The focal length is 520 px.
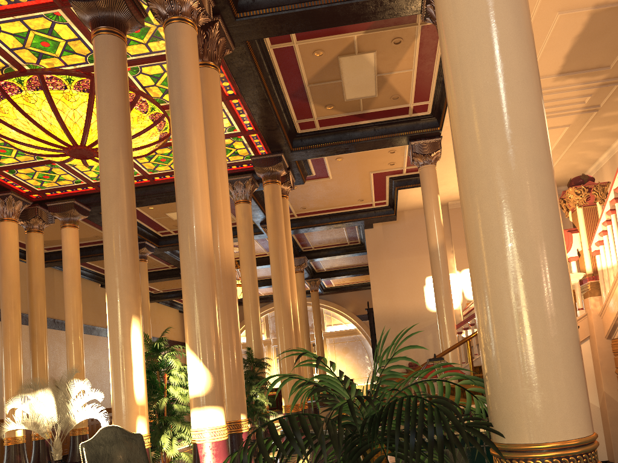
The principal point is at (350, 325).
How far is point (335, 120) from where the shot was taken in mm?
10049

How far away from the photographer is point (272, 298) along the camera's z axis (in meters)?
27.1

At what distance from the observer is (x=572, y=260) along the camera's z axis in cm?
612

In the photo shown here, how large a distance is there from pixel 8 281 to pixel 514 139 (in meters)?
11.6

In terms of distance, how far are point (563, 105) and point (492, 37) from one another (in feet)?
33.5

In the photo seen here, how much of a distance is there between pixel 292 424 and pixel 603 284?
201 inches

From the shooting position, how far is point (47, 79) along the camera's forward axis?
7570mm

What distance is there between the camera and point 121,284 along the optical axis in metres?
5.48

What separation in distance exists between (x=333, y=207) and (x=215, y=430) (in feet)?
34.8

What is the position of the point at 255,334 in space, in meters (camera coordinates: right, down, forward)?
(-1.99, 0.20, 11.05)

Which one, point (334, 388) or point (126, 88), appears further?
point (126, 88)

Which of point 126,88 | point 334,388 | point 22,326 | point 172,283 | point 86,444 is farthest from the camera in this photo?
point 172,283

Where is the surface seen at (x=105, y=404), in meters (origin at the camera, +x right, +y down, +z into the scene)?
(-8.96, 2.94, 19.28)

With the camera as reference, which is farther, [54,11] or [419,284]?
[419,284]

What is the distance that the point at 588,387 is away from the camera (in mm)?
5988

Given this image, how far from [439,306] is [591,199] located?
4.55 m

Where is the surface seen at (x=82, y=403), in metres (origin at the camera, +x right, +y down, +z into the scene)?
(-5.71, 1.68, 11.25)

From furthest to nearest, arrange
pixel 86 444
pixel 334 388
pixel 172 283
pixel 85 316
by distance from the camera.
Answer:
pixel 172 283, pixel 85 316, pixel 86 444, pixel 334 388

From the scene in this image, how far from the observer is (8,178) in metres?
10.7

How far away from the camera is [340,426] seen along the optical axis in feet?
5.25

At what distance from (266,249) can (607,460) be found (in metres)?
14.6

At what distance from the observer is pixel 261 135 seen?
9809 mm

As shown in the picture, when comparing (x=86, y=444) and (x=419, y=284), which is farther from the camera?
(x=419, y=284)
